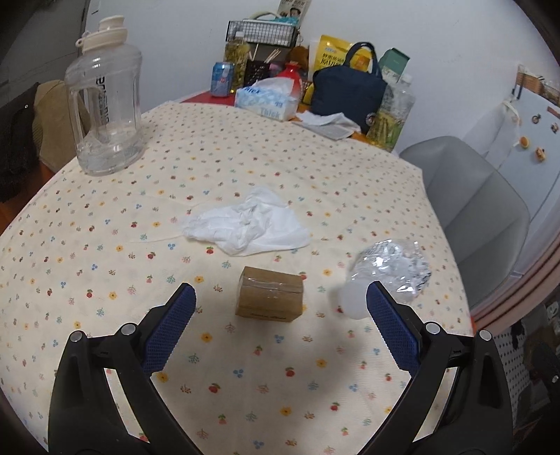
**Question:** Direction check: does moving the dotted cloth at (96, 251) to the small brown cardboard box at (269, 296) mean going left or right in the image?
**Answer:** right

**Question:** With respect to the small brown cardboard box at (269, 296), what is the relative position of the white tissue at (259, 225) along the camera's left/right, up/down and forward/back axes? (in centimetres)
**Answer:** left: 1.2 centimeters, up: 4.9 centimeters, forward: 5.7 centimeters

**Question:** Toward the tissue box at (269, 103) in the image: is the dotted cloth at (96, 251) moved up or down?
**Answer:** up

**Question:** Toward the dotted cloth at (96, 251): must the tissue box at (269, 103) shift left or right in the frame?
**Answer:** left

